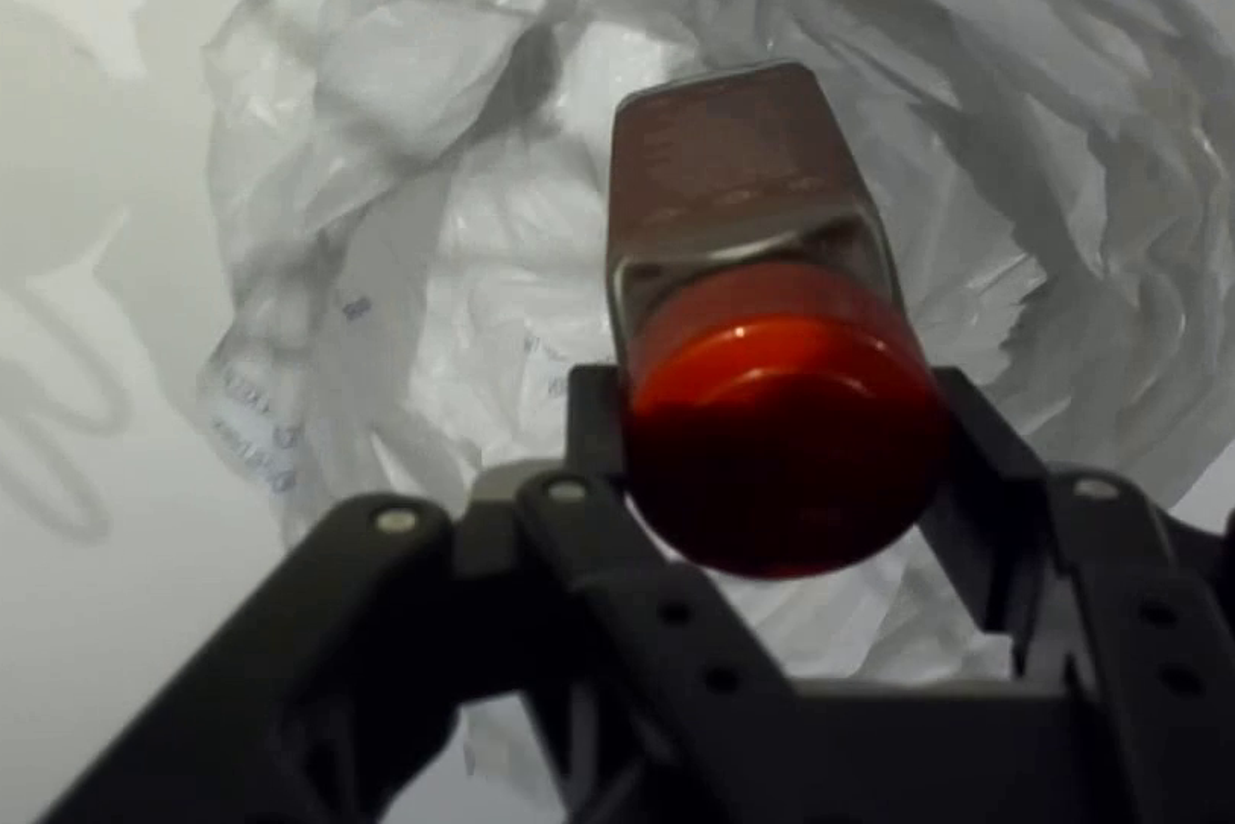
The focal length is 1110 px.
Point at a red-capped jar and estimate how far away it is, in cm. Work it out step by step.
Pixel: (786, 408)
Opposite edges: (617, 349), (900, 301)
Span in pixels = √((900 - 617)² + (349 - 301)²) = 287 px
Physical span ≈ 4.2 cm
Distance from the camera = focal length · physical span / span in pixels = 1110 · 4.2 / 287 = 16.2 cm
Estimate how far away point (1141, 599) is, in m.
0.099
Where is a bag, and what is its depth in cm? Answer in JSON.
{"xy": [429, 58], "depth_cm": 24.7}
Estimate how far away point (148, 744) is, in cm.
8.7
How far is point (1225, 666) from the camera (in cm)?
9.0
